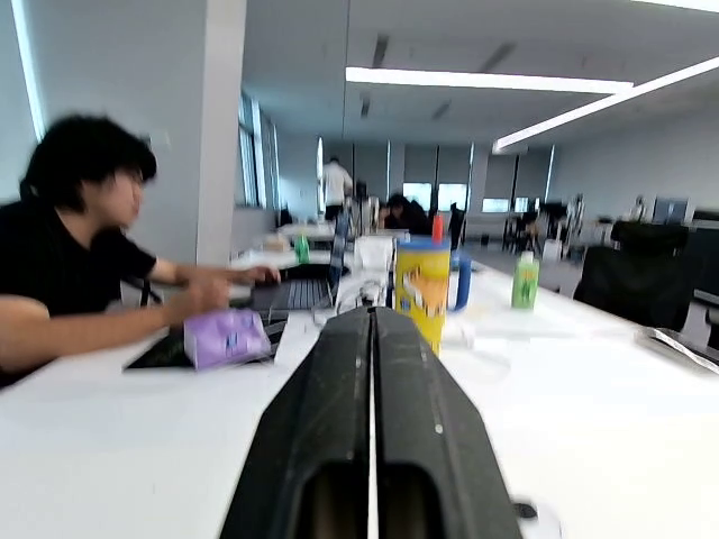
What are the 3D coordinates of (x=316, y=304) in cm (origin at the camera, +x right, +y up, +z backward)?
(-13.2, -3.0, -88.0)

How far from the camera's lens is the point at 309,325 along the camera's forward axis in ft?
2.48

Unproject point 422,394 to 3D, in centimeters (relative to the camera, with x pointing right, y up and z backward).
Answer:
(1.0, -1.8, -6.0)

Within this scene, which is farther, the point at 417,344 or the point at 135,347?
the point at 135,347

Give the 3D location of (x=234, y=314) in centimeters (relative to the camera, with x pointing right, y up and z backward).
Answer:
(-23.2, -3.8, -59.3)

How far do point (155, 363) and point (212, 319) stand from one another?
11.9 centimetres

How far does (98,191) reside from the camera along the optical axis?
30.53 inches

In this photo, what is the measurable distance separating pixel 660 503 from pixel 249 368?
1.724ft

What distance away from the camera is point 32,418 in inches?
16.23

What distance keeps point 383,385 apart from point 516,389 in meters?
0.50

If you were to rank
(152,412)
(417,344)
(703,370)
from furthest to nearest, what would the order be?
(703,370) > (152,412) > (417,344)

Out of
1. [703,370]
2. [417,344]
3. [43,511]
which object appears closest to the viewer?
[417,344]

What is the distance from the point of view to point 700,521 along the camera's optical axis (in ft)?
0.92

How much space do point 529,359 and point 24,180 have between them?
1109mm

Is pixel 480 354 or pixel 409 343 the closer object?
pixel 409 343

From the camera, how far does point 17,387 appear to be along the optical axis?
48.2 cm

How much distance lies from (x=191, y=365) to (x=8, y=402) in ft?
0.73

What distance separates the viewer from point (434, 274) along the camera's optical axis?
49.8 centimetres

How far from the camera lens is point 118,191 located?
801 millimetres

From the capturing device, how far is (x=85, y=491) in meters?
0.31

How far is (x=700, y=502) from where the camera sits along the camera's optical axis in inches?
11.81

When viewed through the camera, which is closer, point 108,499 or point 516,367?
point 108,499

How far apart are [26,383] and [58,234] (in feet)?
1.30
